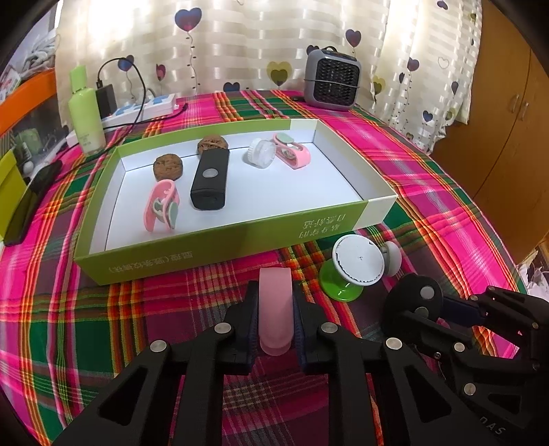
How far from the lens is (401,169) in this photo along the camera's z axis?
251 mm

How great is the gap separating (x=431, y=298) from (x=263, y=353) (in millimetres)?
109

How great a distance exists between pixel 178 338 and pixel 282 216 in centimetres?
9.5

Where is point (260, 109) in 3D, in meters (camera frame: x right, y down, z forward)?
(-0.024, -0.225, 0.336)

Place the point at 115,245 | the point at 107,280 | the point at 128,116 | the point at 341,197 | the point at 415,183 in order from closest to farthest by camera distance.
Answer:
the point at 107,280 → the point at 115,245 → the point at 341,197 → the point at 415,183 → the point at 128,116

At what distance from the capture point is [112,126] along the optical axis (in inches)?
10.71

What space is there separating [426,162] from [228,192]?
342 mm

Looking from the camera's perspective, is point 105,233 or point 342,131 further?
point 342,131

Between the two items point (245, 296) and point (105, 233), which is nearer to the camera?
point (245, 296)

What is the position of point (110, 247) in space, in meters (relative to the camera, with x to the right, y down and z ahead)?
(-0.130, 0.011, 0.131)

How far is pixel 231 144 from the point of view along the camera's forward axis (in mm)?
218

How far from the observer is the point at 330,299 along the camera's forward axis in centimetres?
12.9

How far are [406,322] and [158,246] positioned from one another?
0.149 m

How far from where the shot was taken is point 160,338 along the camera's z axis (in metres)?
0.101

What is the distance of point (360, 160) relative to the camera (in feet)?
0.597

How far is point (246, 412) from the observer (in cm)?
8.1

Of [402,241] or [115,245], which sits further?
[402,241]

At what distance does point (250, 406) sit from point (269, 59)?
2.087 ft

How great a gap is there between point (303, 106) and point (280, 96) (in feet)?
0.249

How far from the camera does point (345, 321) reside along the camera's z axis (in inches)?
4.71

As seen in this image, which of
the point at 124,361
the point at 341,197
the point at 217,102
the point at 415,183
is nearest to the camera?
the point at 124,361

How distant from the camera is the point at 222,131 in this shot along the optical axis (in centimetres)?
20.4

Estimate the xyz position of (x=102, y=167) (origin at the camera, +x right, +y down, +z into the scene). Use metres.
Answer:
(-0.224, -0.085, 0.198)
